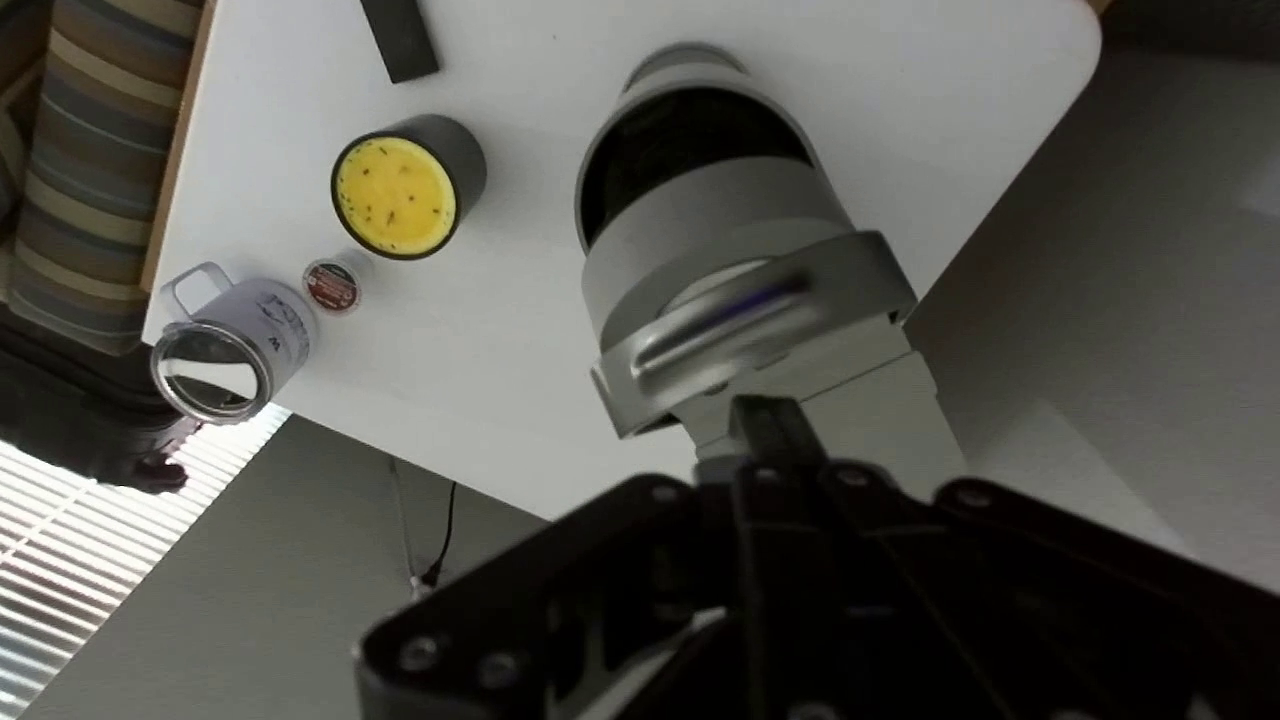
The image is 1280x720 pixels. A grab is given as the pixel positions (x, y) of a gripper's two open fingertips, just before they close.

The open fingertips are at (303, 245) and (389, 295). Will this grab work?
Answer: Yes

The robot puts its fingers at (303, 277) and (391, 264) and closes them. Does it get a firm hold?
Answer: No

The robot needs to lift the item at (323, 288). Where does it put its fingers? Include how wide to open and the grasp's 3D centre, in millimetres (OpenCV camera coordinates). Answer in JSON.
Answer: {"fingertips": [[313, 245], [376, 307]], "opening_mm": 70, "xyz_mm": [-246, -72, 614]}

